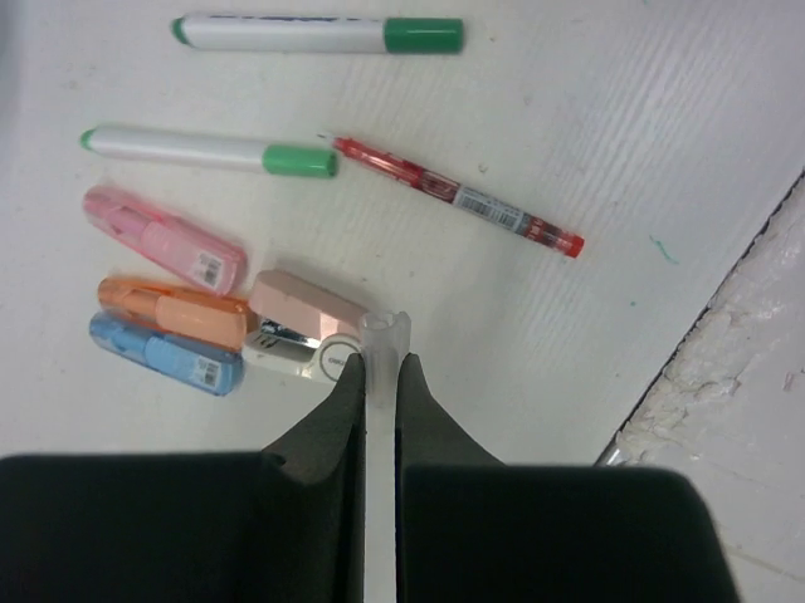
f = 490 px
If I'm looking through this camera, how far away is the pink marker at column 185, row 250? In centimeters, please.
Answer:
23.3 centimeters, roughly.
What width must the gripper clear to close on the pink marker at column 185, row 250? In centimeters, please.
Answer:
Close to 2.4 centimeters.
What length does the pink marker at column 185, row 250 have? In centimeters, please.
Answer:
I'd guess 8.6 centimeters.
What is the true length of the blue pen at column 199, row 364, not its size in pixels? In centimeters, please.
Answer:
Roughly 8.7 centimeters.
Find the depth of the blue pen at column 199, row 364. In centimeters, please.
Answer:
25.2 centimeters or so.
